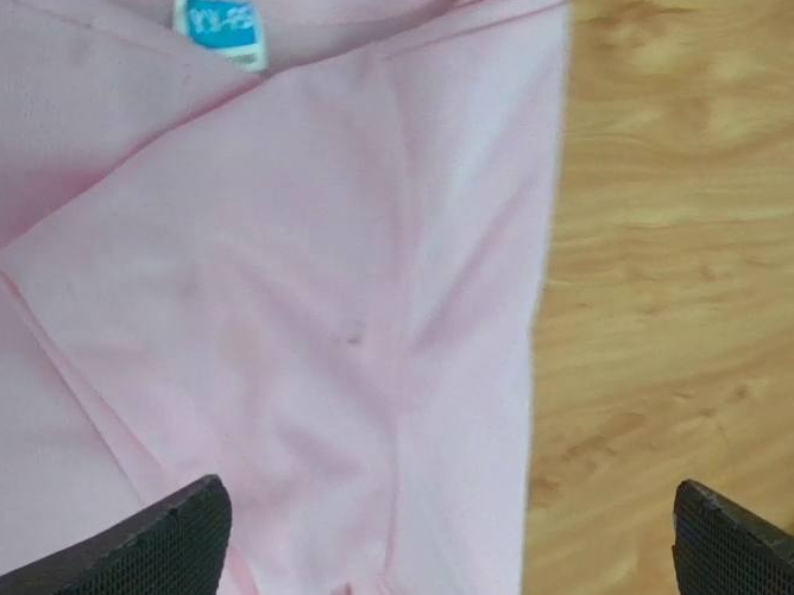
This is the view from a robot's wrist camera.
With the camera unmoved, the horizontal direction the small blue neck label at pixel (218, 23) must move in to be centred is right.
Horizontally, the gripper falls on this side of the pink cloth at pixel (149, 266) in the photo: right
